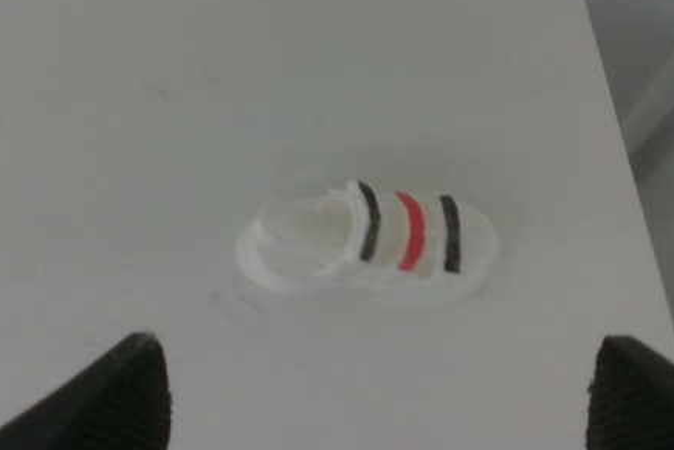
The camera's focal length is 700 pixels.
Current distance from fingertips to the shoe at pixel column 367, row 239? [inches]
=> About 8.5 inches
